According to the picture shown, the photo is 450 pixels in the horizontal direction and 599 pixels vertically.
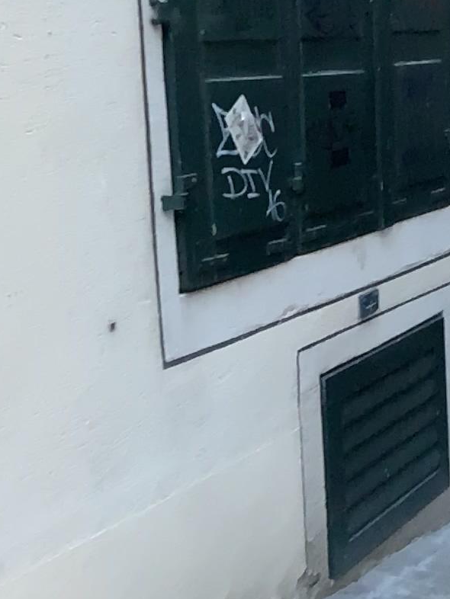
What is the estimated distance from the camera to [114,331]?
8.95ft

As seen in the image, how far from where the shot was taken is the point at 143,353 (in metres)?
2.82

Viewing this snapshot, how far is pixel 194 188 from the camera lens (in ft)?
9.63

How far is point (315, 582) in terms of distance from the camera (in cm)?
360

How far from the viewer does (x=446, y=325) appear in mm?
4194

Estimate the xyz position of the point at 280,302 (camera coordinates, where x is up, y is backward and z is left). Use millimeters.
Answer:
(-8, -3295, -150)

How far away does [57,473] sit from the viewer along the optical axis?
259 cm

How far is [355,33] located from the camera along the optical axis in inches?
138

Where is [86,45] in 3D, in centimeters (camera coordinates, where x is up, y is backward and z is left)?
(54, -259, 29)

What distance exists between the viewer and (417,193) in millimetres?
3935

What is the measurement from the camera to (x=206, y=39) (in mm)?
2922

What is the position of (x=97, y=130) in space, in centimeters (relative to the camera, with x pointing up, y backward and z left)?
(36, -264, 27)
